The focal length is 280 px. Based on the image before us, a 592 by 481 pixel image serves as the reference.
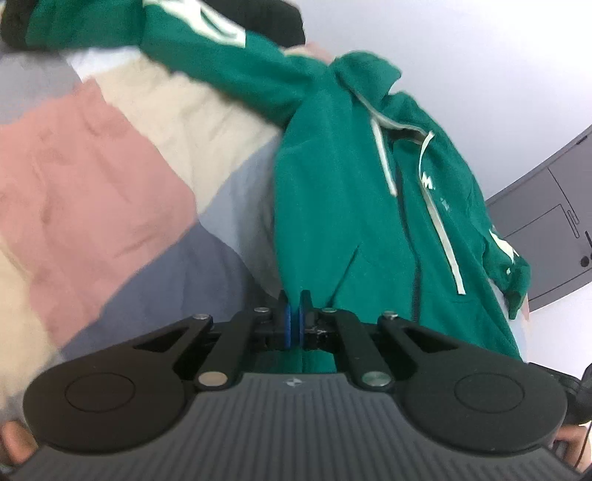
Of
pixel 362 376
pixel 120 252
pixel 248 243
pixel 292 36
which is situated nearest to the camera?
pixel 362 376

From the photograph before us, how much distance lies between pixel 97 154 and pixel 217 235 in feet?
0.485

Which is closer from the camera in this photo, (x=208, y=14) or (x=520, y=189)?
(x=208, y=14)

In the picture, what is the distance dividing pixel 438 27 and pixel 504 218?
1.304 m

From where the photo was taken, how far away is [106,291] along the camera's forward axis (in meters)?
0.170

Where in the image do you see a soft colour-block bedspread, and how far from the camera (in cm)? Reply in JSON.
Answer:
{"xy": [92, 177], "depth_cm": 19.5}

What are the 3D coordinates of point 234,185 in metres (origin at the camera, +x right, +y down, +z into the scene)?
(-0.069, -0.056, 0.287)

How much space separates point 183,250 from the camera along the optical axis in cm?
22.6

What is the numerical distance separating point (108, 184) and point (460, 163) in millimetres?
695

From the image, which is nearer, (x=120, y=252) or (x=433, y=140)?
(x=120, y=252)

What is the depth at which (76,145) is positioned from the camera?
7.63 inches

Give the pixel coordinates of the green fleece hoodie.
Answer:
(343, 207)

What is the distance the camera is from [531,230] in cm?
128.2

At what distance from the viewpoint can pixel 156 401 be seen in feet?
0.160

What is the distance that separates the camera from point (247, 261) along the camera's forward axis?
0.264m

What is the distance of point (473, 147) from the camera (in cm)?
152.0

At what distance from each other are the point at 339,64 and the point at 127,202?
50.9cm

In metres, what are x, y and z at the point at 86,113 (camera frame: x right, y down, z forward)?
(-0.227, -0.133, 0.208)

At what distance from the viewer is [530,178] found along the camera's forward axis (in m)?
1.429
